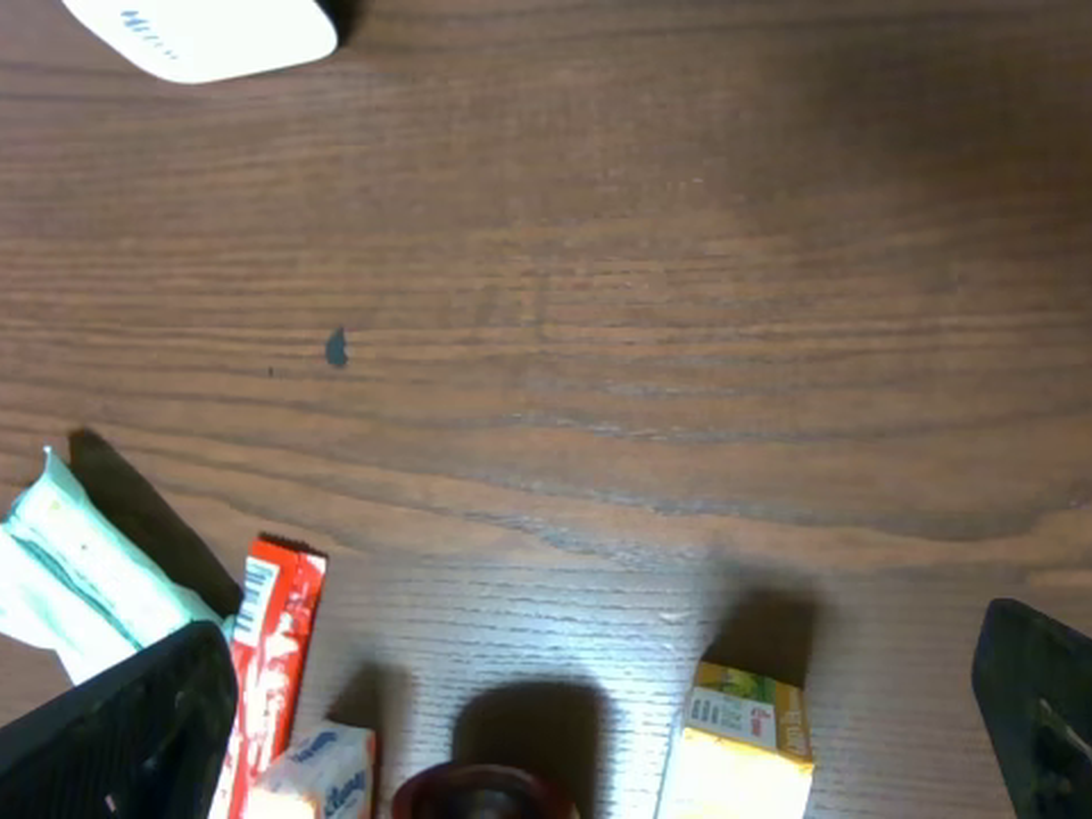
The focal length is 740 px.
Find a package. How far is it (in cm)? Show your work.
Position in the image: (738, 765)
Edges: (671, 738), (812, 766)
Apparent span = √((812 - 671)² + (766 - 738)²) = 144 px
Actual span ≈ 4.0 cm
Depth = focal length × actual span / apparent span = 740 × 4.0 / 144 = 20.6 cm
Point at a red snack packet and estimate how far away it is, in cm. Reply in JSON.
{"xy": [283, 569], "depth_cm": 29.8}
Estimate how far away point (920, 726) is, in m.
0.249
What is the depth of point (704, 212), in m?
0.264
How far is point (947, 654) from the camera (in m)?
0.247
